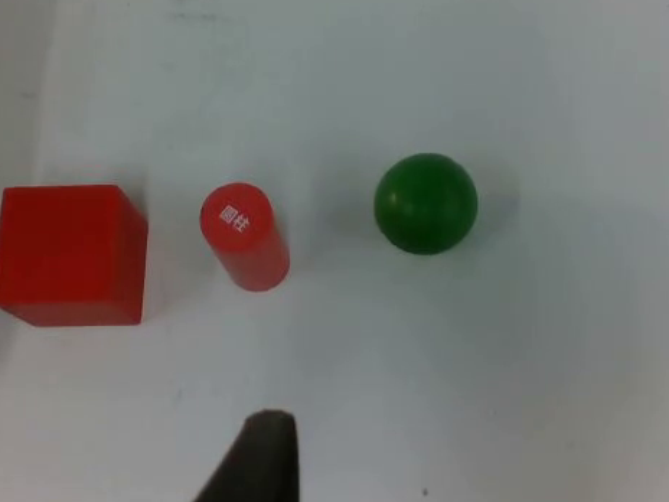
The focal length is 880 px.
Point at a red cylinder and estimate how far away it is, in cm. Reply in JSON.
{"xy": [237, 217], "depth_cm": 34.3}
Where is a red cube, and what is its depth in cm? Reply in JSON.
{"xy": [69, 257], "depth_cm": 35.5}
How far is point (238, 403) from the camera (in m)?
0.380
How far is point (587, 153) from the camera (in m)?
0.406
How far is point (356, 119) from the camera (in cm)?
42.0
